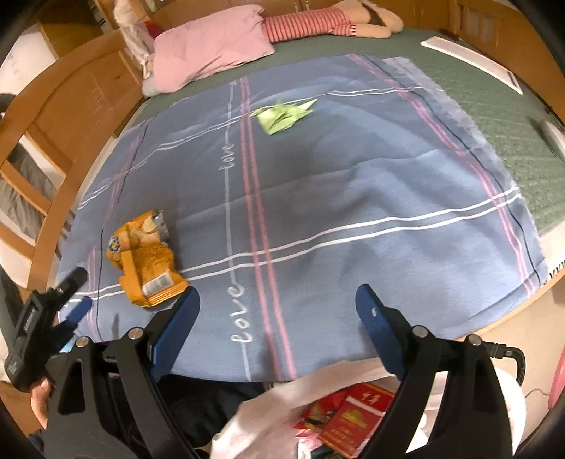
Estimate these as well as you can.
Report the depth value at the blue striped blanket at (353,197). approx. 24.9 centimeters
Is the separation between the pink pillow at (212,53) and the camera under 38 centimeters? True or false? false
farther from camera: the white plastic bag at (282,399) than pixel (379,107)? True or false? false
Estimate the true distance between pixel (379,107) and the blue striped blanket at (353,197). approx. 21.8 centimeters
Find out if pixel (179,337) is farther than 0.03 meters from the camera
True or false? true
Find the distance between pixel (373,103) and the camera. approx. 33.0 centimeters
